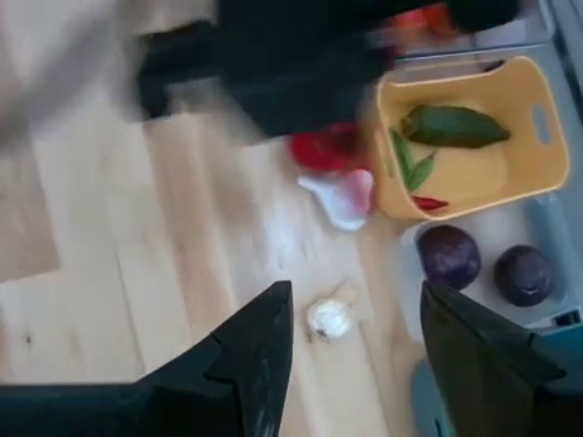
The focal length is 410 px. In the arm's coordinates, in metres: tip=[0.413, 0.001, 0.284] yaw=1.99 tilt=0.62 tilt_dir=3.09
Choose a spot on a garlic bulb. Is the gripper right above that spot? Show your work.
Garlic bulb: pixel (328, 316)
Where the gripper would land: (236, 305)
Error right in the picture ≈ 0.078 m
Error up in the picture ≈ -0.009 m
Picture right, in the arm's axes = (cos(yaw), sin(yaw)) = (cos(1.99), sin(1.99)) = (-0.407, 0.913)
Picture up, in the arm's axes = (-sin(yaw), cos(yaw)) = (-0.913, -0.407)
Move = error right × picture right + error up × picture up = 0.078 × (-0.407, 0.913) + (-0.009) × (-0.913, -0.407) = (-0.024, 0.075) m
Target = tip + move = (0.413, 0.001) + (-0.024, 0.075) = (0.389, 0.076) m
Distance to move = √((-0.024)² + 0.075²) = 0.079 m
Lined up (within 0.02 m)? 0.079 ≥ 0.02, so no
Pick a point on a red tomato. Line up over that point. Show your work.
Red tomato: pixel (323, 150)
Where the gripper would land: (236, 305)
Error right in the picture ≈ 0.065 m
Error up in the picture ≈ 0.138 m
Picture right, in the arm's axes = (cos(yaw), sin(yaw)) = (cos(1.99), sin(1.99)) = (-0.407, 0.913)
Picture up, in the arm's axes = (-sin(yaw), cos(yaw)) = (-0.913, -0.407)
Move = error right × picture right + error up × picture up = 0.065 × (-0.407, 0.913) + 0.138 × (-0.913, -0.407) = (-0.152, 0.003) m
Target = tip + move = (0.413, 0.001) + (-0.152, 0.003) = (0.261, 0.004) m
Distance to move = √((-0.152)² + 0.003²) = 0.152 m
Lined up to begin with (within 0.02 m)? 0.152 ≥ 0.02, so no
